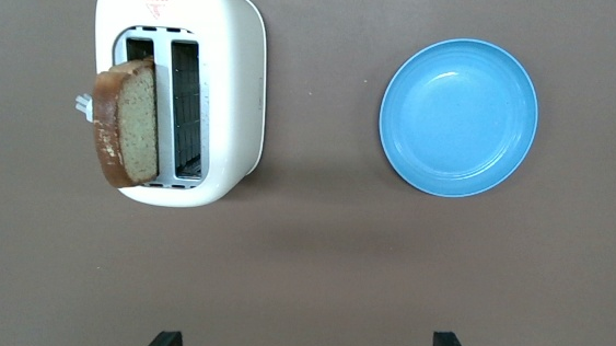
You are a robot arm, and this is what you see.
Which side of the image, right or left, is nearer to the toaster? left
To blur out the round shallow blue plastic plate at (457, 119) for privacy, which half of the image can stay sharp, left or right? left
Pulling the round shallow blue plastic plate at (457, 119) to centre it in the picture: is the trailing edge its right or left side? right
